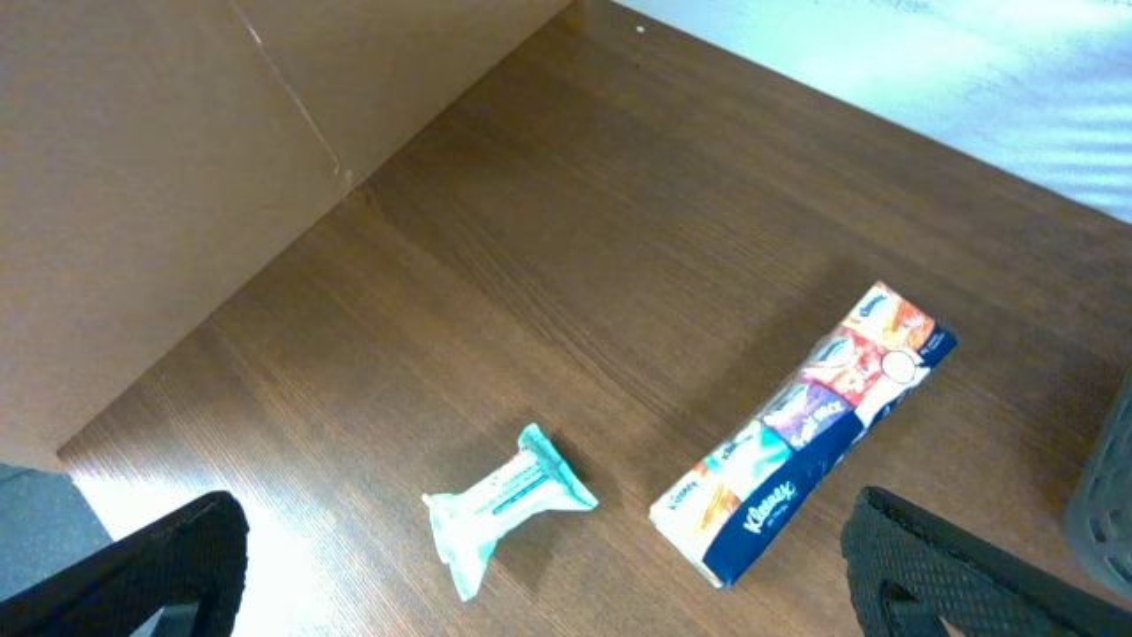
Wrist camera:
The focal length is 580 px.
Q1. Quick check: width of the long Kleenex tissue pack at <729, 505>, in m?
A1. 0.062

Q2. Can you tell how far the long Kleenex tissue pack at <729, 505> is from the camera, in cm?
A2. 40.4

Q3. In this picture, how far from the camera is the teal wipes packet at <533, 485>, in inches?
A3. 17.2

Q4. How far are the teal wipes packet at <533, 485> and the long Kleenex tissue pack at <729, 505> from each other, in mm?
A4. 144

